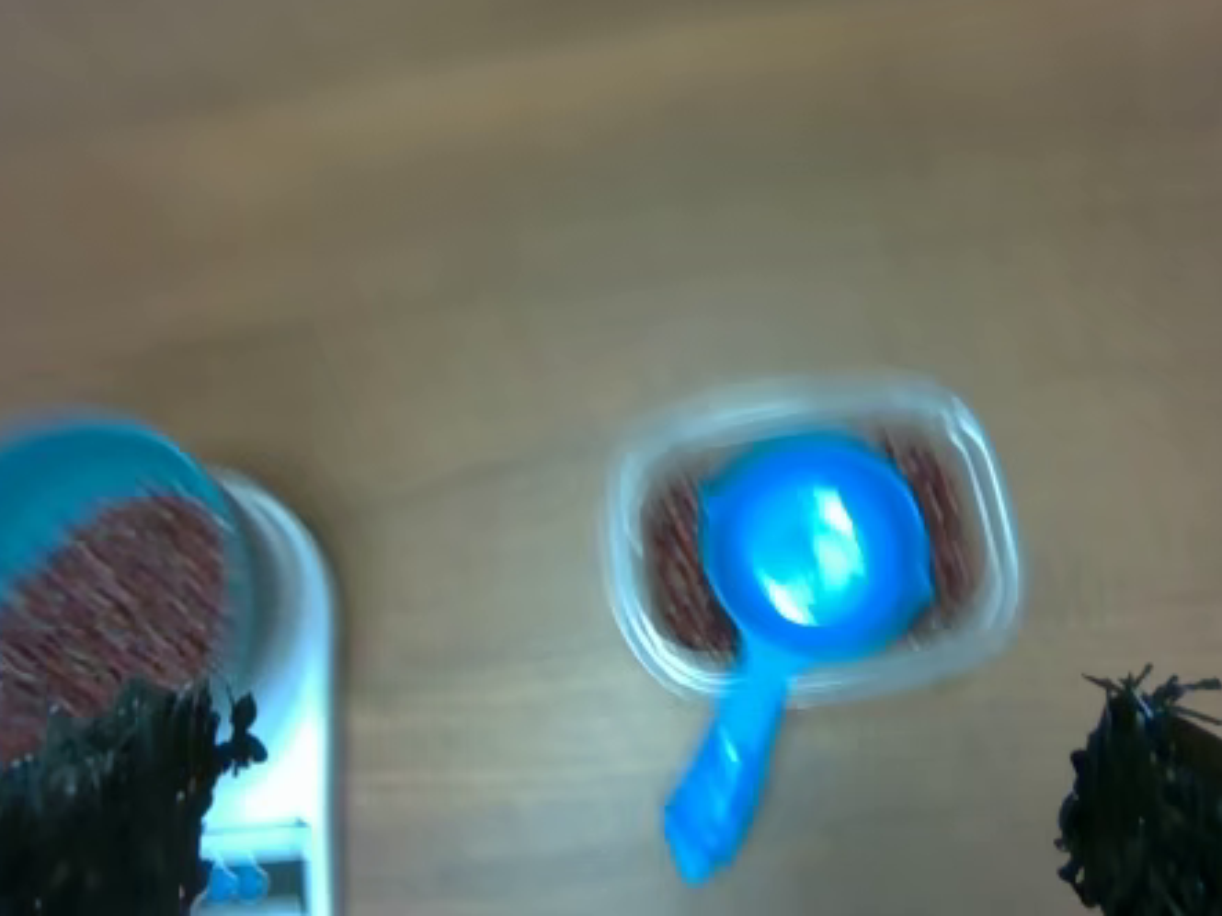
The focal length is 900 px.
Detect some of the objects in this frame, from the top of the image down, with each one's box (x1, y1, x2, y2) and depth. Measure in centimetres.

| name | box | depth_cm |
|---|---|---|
| clear plastic container | [604, 375, 1021, 706] | 37.8 |
| blue plastic scoop | [665, 433, 932, 883] | 35.8 |
| white kitchen scale | [193, 472, 337, 916] | 39.2 |

